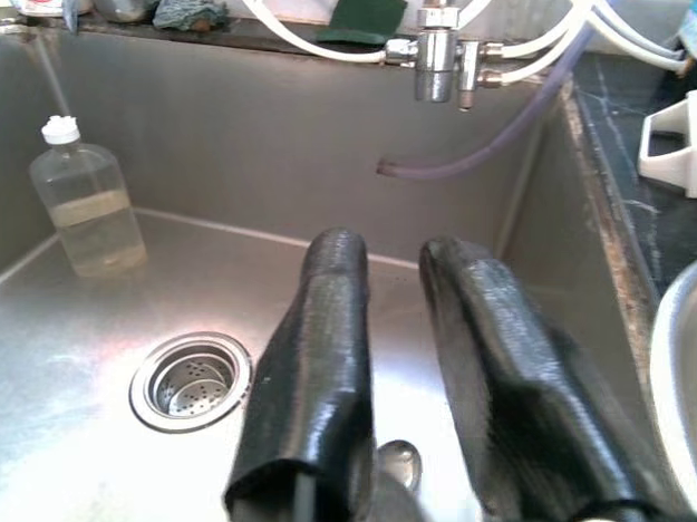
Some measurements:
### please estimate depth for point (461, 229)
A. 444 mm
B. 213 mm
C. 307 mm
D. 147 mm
A. 444 mm

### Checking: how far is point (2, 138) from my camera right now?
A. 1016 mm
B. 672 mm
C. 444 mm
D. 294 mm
C. 444 mm

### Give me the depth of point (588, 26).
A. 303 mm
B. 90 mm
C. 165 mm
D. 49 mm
A. 303 mm

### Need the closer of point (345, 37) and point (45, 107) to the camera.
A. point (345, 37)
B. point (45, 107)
A. point (345, 37)

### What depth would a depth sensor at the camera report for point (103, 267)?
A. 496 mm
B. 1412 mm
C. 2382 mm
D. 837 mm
A. 496 mm

